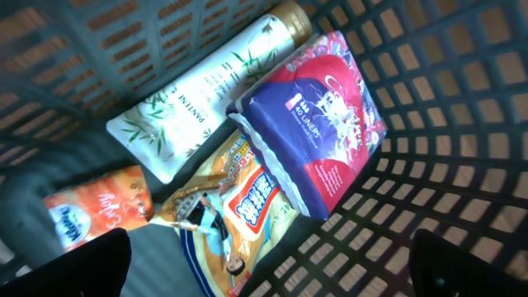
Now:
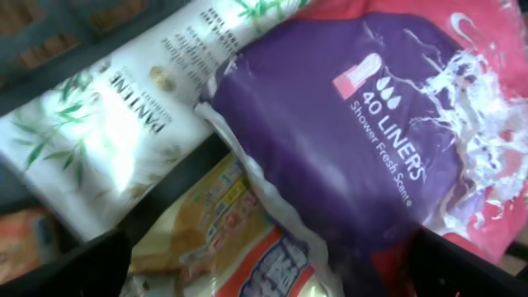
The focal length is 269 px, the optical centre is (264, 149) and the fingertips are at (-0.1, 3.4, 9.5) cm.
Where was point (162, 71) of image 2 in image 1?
[204, 93]
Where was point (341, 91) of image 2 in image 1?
[287, 107]
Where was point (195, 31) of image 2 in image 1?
[220, 74]
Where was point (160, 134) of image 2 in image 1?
[202, 123]
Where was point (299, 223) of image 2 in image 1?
[276, 160]
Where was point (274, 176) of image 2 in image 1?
[266, 139]
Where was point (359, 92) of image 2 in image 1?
[294, 107]
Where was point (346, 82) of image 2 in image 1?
[289, 104]
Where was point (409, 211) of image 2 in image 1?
[316, 150]
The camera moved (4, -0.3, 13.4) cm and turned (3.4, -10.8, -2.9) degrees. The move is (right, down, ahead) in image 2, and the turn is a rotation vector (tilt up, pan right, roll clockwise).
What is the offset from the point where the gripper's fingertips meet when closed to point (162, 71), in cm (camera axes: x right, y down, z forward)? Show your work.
Same point in image 1: (204, 93)
Lens distortion: small
With the camera's turn undone = (204, 93) rotated by (-3.4, 10.8, 2.9) degrees = (258, 109)
Parallax in x = 258 − 162 = 96 px
Pixels from centre = 258 − 264 = -6 px
Depth = (focal length × move right − pixels from centre × move ahead) ÷ parallax = (269 × 4 − (-6) × 13.4) ÷ 96 = (1076 − (-80.4)) ÷ 96 = 1156.4 ÷ 96 = 12.0 cm
Right of the camera = (x − centre x) × depth ÷ focal length = (162 − 264) × 12.0 ÷ 269 = -4.6 cm
Down from the camera = (y − centre y) × depth ÷ focal length = (71 − 149) × 12.0 ÷ 269 = -3.5 cm
Offset = (right, down, depth) − fingertips = (-4.6, -3.5, 12.0) − (-0.1, 3.4, 9.5) = (-4.5, -6.9, 2.5) cm
If I closed now, would that point be between the fingertips? no
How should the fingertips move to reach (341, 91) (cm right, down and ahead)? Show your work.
Same point in image 1: (287, 107)
Lens distortion: small
With the camera's turn undone = (287, 107) rotated by (-3.4, 10.8, 2.9) degrees = (341, 125)
Parallax in y = 125 − 91 = 34 px
Pixels from centre = 125 − 149 = -24 px
Depth = (focal length × move down − pixels from centre × move ahead) ÷ parallax = (269 × (-0.3) − (-24) × 13.4) ÷ 34 = (-80.7 − (-321.6)) ÷ 34 = 240.9 ÷ 34 = 7.1 cm
Right of the camera = (x − centre x) × depth ÷ focal length = (341 − 264) × 7.1 ÷ 269 = 2.0 cm
Down from the camera = (y − centre y) × depth ÷ focal length = (91 − 149) × 7.1 ÷ 269 = -1.5 cm
Offset = (right, down, depth) − fingertips = (2.0, -1.5, 7.1) − (-0.1, 3.4, 9.5) = (2.1, -4.9, -2.4) cm
If I closed now, would that point be between the fingertips? no
